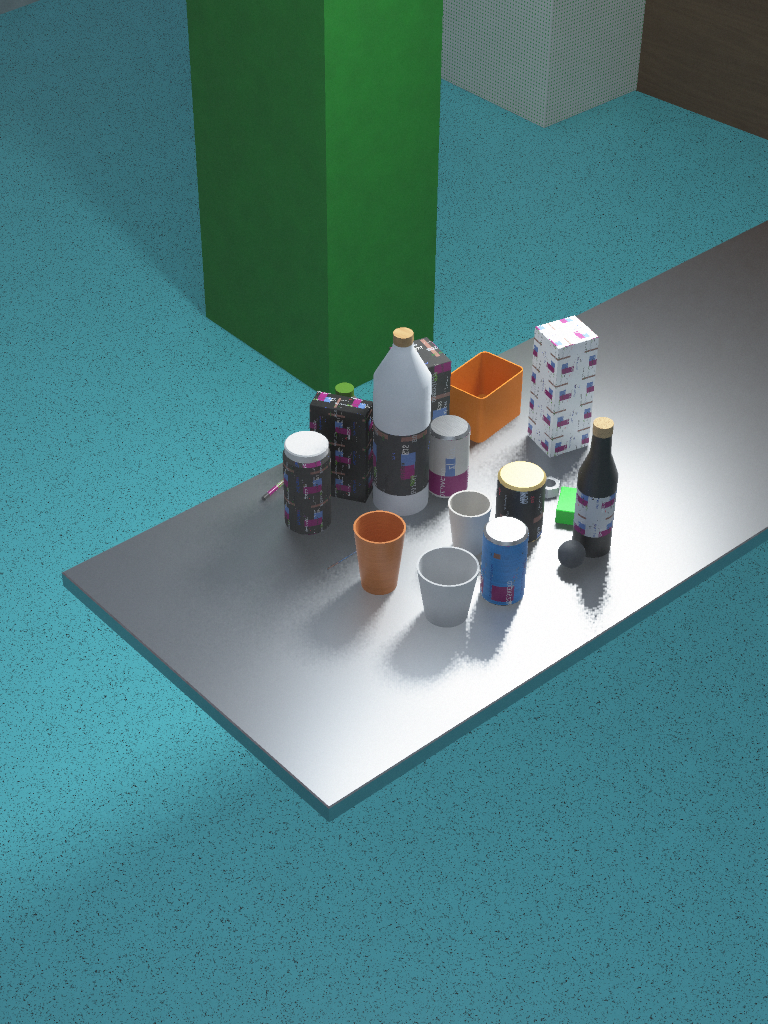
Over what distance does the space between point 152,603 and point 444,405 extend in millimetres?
571

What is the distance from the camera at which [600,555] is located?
274.0cm

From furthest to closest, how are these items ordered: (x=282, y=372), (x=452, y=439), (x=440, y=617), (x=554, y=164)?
(x=554, y=164)
(x=282, y=372)
(x=452, y=439)
(x=440, y=617)

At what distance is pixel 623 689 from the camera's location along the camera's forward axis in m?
3.570

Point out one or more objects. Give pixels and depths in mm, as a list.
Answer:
- can [448, 455]: 2793 mm
- box [346, 442]: 2778 mm

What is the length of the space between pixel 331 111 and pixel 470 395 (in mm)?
1205

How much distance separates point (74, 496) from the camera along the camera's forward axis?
4.046 metres

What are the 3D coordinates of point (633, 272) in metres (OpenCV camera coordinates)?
(0.671, -0.644, 4.835)

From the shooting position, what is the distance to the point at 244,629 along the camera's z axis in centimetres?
260.6

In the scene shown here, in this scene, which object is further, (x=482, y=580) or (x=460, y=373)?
(x=460, y=373)

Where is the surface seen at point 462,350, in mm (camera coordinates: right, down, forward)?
(198, -407, 4529)

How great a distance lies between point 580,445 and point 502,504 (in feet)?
0.944

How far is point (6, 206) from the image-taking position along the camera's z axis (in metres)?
5.094

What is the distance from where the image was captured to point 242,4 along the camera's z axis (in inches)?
155.44

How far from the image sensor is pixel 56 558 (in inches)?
152.56

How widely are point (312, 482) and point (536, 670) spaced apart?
0.452 meters

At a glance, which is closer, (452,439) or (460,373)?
(452,439)

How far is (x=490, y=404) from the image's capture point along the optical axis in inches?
115.73
